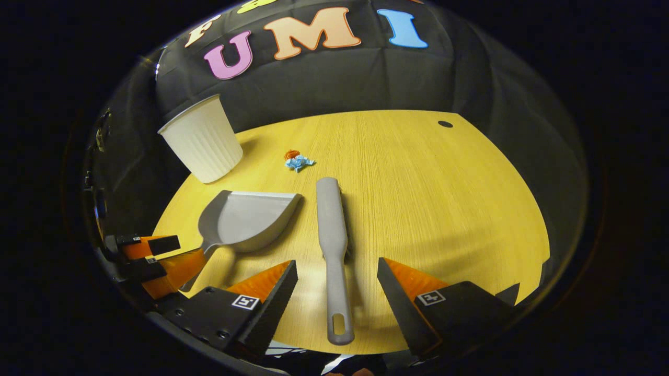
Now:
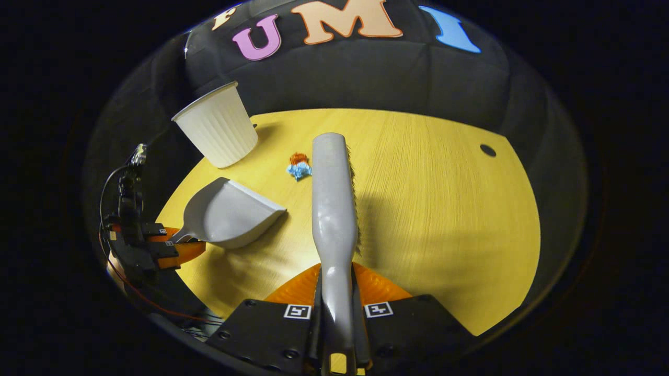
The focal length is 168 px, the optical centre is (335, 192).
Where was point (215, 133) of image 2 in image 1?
[204, 145]
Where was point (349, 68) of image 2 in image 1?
[316, 79]
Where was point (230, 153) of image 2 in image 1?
[218, 166]
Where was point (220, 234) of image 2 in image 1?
[229, 237]
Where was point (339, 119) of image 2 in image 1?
[316, 125]
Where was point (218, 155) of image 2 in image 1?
[206, 170]
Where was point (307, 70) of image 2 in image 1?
[278, 85]
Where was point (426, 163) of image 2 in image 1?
[402, 141]
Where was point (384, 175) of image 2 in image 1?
[373, 154]
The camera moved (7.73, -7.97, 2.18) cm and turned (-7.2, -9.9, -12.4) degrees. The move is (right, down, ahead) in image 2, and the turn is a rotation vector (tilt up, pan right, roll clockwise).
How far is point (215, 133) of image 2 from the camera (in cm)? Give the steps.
Match in image 1: (204, 145)
Lens distortion: too large to triangulate
Estimated depth ≈ 36.6 cm
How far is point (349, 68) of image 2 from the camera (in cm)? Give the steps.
Match in image 1: (316, 79)
Lens distortion: too large to triangulate
Estimated depth ≈ 42.3 cm
